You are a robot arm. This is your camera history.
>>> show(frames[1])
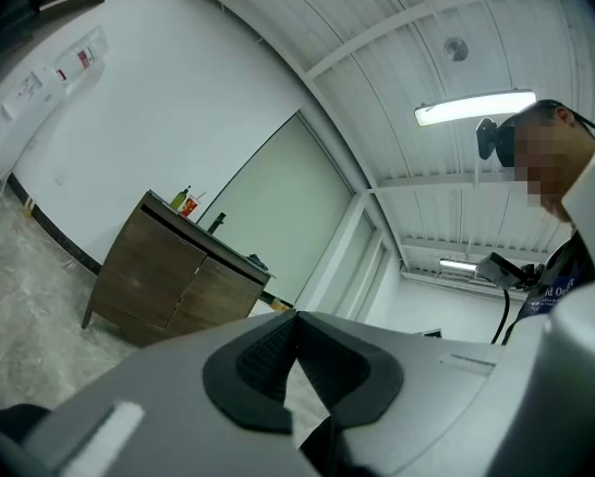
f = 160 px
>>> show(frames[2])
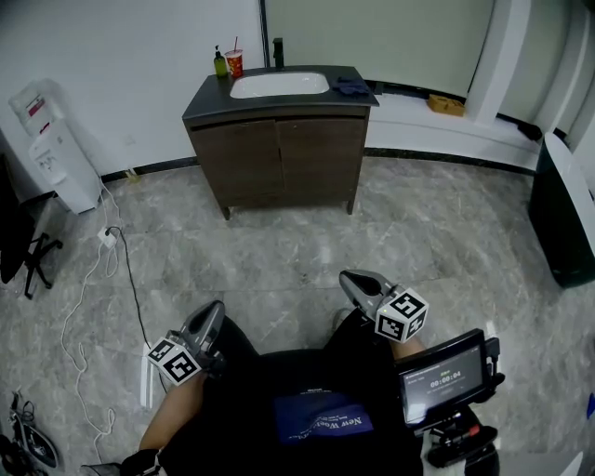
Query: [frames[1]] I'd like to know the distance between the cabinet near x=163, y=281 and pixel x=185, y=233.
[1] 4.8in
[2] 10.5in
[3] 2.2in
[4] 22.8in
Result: 2
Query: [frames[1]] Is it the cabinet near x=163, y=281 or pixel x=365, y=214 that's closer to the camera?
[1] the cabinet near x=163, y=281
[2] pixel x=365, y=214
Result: 1
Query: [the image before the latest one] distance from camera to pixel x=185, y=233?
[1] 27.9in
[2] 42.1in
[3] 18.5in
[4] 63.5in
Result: 1
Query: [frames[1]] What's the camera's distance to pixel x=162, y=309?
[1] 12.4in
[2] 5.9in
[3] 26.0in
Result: 3
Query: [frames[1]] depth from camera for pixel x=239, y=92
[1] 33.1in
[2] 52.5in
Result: 2
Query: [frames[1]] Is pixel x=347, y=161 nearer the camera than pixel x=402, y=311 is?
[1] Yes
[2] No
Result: 1
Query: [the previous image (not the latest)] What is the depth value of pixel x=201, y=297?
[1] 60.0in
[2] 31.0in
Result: 2
